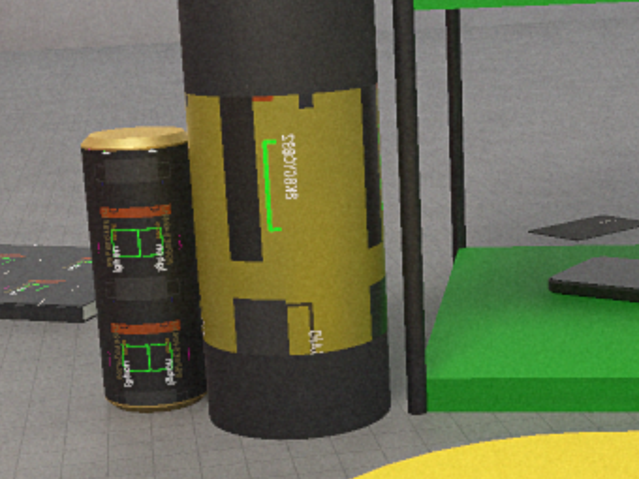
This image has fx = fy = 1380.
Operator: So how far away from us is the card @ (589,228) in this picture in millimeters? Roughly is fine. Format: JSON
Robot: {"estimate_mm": 1054}
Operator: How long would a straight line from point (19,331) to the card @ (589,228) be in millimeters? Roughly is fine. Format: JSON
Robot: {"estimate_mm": 449}
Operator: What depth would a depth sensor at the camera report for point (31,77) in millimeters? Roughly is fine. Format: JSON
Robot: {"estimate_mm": 2850}
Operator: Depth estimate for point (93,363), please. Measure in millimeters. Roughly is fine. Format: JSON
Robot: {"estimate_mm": 762}
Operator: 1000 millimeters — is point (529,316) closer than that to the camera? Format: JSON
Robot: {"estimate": true}
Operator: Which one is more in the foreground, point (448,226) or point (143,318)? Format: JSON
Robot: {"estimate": "point (143,318)"}
